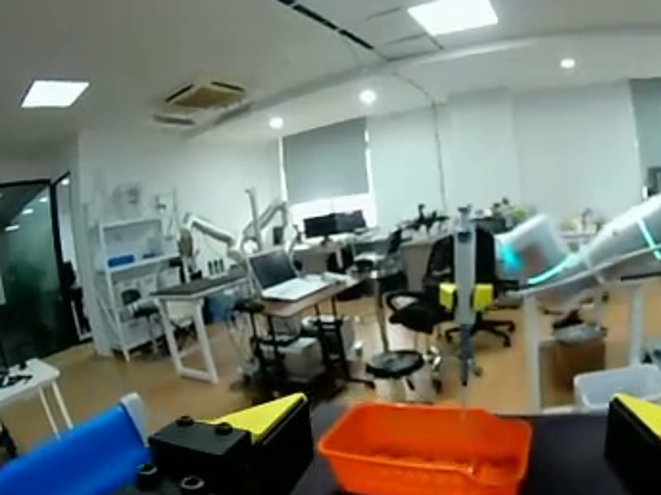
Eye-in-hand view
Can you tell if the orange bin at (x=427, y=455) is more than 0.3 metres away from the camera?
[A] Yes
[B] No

A

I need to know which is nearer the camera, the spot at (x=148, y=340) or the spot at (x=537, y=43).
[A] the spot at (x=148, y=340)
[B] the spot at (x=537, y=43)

B

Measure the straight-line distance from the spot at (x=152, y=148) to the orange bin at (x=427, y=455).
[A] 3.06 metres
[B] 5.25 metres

B

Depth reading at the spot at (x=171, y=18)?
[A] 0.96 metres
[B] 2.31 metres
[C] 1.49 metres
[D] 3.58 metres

B

